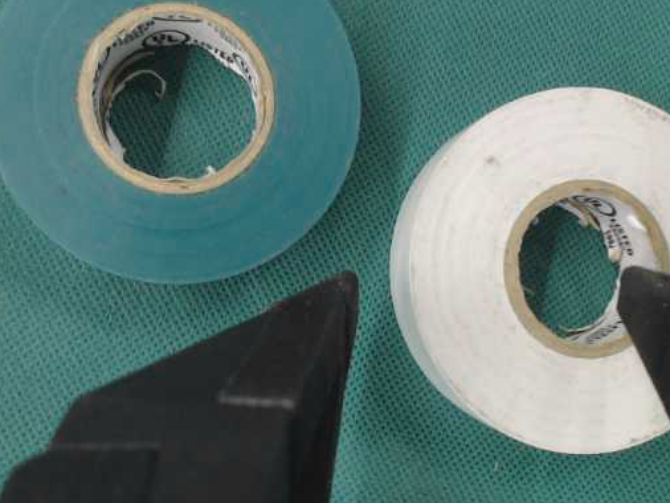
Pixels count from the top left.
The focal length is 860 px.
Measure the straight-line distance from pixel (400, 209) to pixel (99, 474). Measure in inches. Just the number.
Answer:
4.8
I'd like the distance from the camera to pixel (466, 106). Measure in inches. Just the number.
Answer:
7.6
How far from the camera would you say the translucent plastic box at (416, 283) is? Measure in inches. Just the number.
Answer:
not found
